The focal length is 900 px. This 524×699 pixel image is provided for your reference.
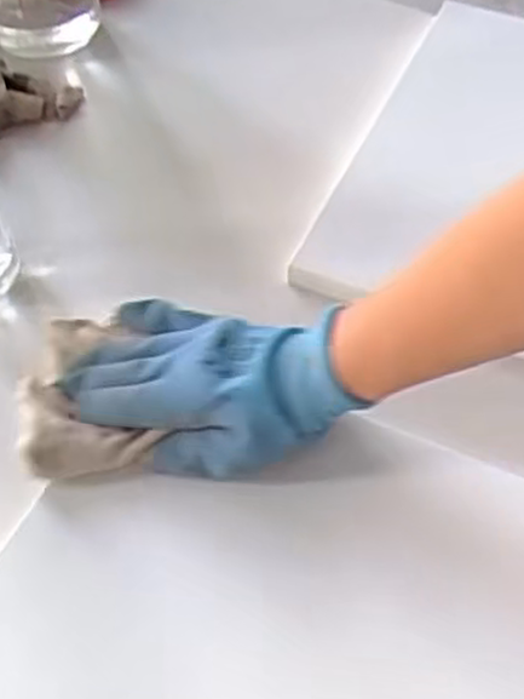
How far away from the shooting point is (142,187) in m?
0.730

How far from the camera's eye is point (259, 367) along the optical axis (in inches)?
20.43

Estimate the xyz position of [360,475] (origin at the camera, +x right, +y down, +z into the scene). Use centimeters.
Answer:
(6.0, 7.7, 54.6)

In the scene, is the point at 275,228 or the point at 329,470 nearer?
the point at 329,470

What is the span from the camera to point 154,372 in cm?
54.1

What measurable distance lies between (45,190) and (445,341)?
0.399 metres

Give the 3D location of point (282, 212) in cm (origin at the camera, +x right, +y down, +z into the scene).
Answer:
(1.7, -11.1, 74.0)

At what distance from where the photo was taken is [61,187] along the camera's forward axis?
2.380 feet

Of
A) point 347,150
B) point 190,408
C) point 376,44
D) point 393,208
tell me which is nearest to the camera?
point 190,408

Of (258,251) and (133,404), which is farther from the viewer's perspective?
(258,251)

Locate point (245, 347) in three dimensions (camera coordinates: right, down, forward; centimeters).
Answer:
(-1.0, -0.1, 53.7)

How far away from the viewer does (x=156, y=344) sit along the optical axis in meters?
0.563

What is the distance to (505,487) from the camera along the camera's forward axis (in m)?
0.540

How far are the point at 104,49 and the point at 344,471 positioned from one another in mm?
520

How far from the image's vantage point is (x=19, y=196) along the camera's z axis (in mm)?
719

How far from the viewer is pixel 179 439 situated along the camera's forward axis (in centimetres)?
53.3

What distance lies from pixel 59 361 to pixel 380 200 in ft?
0.901

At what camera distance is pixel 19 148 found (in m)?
0.764

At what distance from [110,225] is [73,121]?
0.141m

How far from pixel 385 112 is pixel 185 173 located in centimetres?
18.9

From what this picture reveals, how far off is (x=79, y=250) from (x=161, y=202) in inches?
2.95

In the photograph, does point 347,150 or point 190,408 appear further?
point 347,150

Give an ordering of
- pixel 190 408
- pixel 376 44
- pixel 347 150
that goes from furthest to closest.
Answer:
1. pixel 376 44
2. pixel 347 150
3. pixel 190 408
